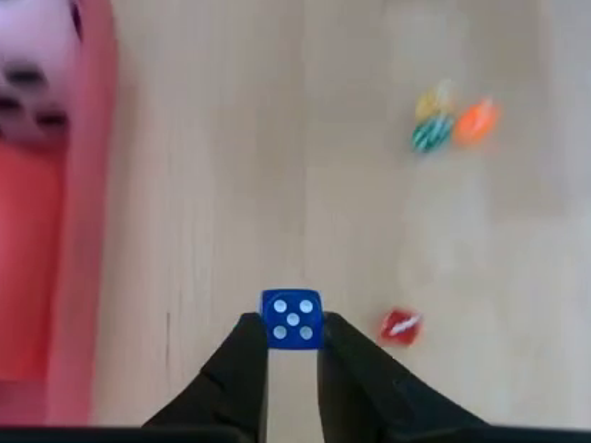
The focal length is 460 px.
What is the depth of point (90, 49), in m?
0.194
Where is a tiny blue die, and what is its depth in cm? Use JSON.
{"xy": [291, 306], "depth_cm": 10.4}
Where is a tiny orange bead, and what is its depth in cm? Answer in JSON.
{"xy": [476, 123], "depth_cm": 24.5}
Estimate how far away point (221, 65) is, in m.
0.252
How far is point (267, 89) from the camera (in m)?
0.248
